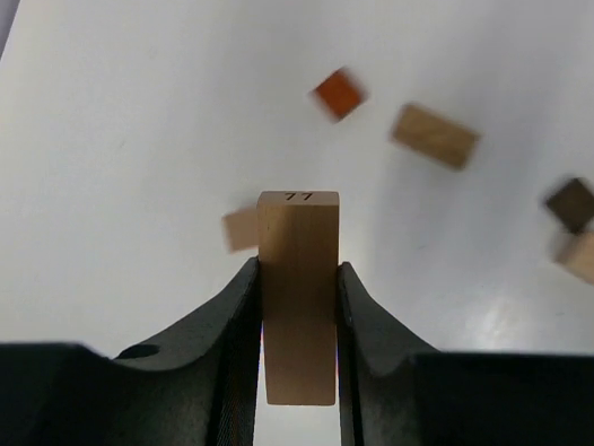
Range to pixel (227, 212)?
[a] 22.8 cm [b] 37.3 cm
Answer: [b]
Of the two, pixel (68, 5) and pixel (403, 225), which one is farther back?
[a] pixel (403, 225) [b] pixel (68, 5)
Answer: [b]
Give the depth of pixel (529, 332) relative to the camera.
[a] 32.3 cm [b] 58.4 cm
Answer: [a]
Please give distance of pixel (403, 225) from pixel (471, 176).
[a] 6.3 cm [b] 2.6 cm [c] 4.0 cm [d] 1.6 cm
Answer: [a]
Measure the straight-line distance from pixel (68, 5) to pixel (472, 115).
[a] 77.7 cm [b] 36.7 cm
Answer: [b]
